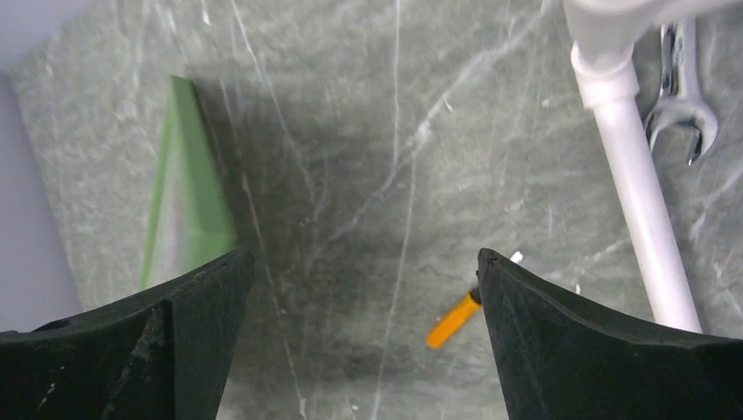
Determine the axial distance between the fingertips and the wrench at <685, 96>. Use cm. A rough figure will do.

It's 14 cm.

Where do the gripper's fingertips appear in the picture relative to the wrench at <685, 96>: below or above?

The gripper's fingertips appear below the wrench at <685, 96> in the picture.

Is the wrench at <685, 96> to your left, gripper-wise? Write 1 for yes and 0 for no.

0

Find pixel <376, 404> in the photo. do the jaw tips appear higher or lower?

In the photo, the jaw tips appear higher than pixel <376, 404>.

